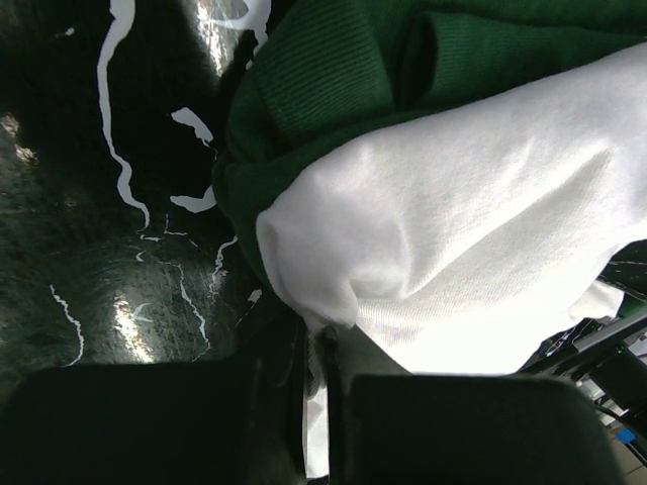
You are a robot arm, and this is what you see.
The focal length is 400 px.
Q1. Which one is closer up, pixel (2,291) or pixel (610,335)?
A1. Pixel (2,291).

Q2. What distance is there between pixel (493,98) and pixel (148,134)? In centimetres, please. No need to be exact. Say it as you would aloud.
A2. Nine centimetres.

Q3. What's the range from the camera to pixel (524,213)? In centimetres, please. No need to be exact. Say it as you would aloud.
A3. Thirteen centimetres.

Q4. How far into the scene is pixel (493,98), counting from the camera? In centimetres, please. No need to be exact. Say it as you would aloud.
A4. Eleven centimetres.

